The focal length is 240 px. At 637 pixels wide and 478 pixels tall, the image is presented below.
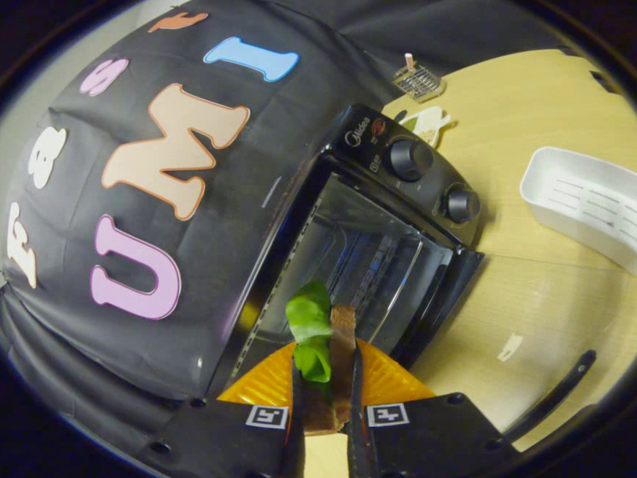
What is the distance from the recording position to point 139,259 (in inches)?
20.42

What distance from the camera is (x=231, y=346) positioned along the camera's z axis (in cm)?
13.6

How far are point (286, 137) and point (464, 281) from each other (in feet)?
1.90

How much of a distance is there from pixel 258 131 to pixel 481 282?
24.22 inches

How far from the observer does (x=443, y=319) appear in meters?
0.19

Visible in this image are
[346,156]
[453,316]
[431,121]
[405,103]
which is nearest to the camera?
[346,156]

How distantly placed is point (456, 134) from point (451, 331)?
345 millimetres

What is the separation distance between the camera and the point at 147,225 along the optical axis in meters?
0.51

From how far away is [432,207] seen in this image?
169 mm

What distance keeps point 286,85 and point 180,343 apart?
93.9 cm

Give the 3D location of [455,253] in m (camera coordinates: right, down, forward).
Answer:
(0.132, 0.016, 0.205)

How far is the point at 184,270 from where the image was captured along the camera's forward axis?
567 mm

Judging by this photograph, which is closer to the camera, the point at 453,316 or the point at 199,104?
the point at 453,316

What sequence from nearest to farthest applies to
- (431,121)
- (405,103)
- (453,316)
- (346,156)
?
1. (346,156)
2. (453,316)
3. (431,121)
4. (405,103)

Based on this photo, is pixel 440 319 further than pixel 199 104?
No

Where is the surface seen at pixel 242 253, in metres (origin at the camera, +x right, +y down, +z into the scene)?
(-0.200, 0.042, 0.611)

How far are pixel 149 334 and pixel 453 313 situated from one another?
2.590 ft

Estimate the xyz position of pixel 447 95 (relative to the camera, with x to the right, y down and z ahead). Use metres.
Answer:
(0.276, -0.367, 0.376)

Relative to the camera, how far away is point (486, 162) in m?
0.25

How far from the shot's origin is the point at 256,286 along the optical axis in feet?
0.46

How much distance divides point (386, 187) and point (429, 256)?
0.369 feet

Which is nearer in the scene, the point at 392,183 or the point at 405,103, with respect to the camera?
the point at 392,183

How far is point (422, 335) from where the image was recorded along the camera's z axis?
0.20 meters
